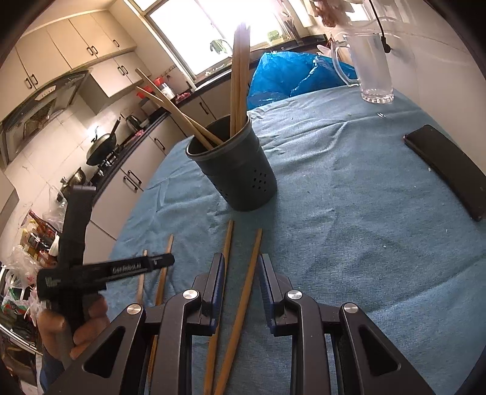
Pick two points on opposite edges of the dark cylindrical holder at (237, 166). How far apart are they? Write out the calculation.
Actual size: about 6.8 cm
Opposite edges: (212, 183), (260, 146)
Size in the image = sqrt((260 - 212)^2 + (183 - 146)^2) = 61 px
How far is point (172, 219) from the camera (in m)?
0.315
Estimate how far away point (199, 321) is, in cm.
6.6
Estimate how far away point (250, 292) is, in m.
0.168
